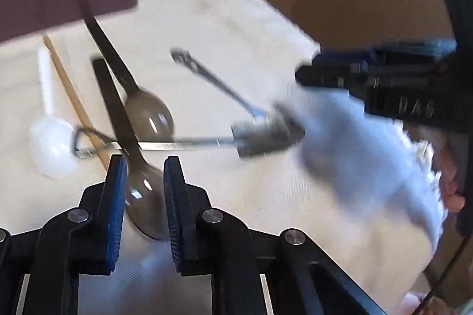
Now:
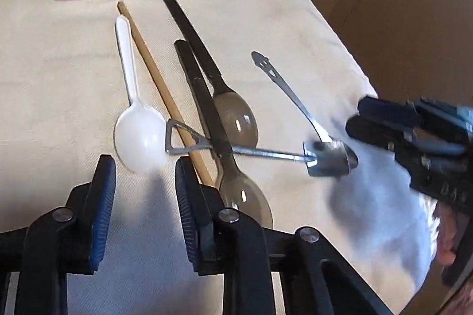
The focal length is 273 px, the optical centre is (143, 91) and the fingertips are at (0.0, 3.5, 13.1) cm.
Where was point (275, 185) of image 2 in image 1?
[196, 172]
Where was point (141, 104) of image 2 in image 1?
[54, 118]
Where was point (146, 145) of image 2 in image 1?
[56, 153]
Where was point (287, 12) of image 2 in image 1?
[214, 3]
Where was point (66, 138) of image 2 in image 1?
out of view
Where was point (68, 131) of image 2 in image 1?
out of view
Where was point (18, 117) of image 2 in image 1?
out of view
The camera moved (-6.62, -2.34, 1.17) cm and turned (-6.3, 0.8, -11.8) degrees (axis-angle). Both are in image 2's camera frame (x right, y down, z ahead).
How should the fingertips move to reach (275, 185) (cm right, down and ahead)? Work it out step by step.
In image 1: (196, 172)
Lens distortion: too large to triangulate
Depth ≈ 15.9 cm
Right of the camera ≈ 8.8 cm
Down from the camera ≈ 6.3 cm
From the fingertips = (right, down, depth) − fingertips = (8.8, 6.3, 15.9) − (0.0, 3.5, 13.1) = (8.8, 2.8, 2.8) cm
Would closing now pinch that exact spot? no
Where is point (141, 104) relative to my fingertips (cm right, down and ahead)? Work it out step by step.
In image 1: (54, 118)
Lens distortion: small
Without the rotation = (54, 118) rotated by (6.3, -0.8, 11.8) degrees = (49, 69)
Disparity in x = 49 − 141 = -92 px
Pixels from centre = 49 − 143 = -94 px
Depth = (focal length × move right − pixels from centre × move ahead) ÷ disparity = (273 × (-6.62) − (-94) × 1.17) ÷ (-92) = (-1807.26 − (-109.98)) ÷ (-92) = -1697.28 ÷ (-92) = 18.4 cm
Right of the camera = (x − centre x) × depth ÷ focal length = (141 − 143) × 18.4 ÷ 273 = -0.1 cm
Down from the camera = (y − centre y) × depth ÷ focal length = (104 − 91) × 18.4 ÷ 273 = 0.9 cm
From the fingertips = (right, down, depth) − fingertips = (-0.1, 0.9, 18.4) − (0.0, 3.5, 13.1) = (-0.1, -2.6, 5.3) cm
Would closing now pinch that exact spot? no
